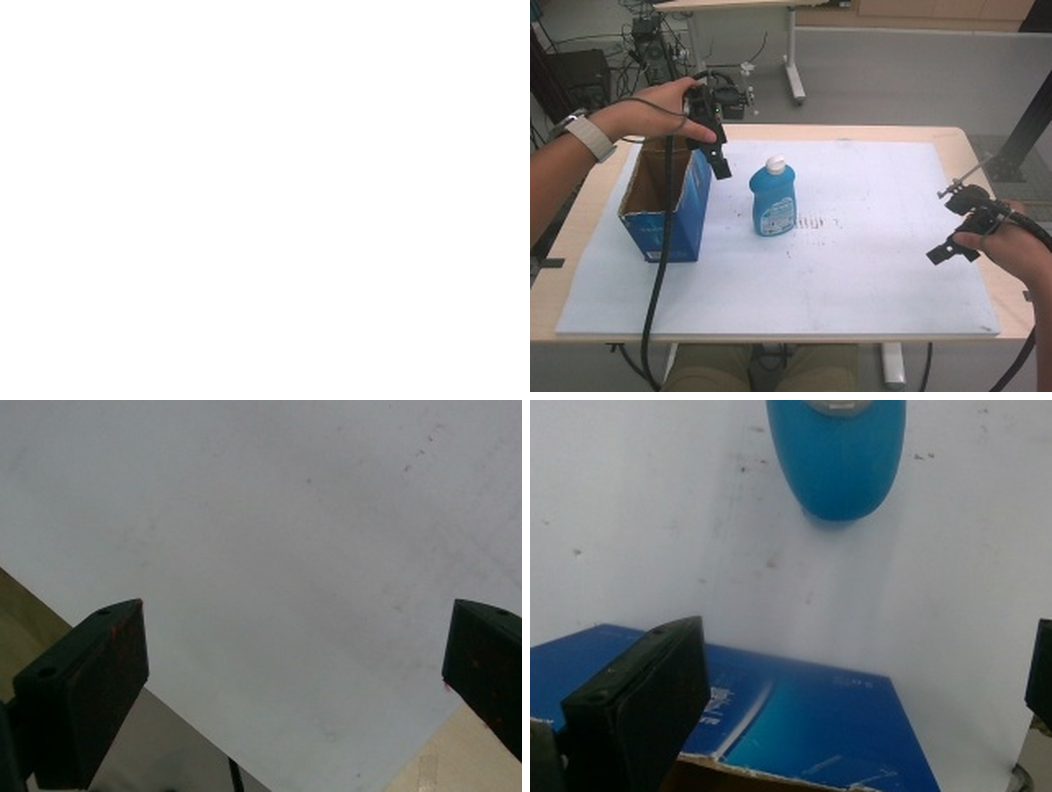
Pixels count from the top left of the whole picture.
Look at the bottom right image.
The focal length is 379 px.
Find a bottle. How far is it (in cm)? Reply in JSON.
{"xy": [835, 452], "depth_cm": 13.4}
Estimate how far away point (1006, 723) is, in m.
0.35
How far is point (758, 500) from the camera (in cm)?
30.3
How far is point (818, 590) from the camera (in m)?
0.32
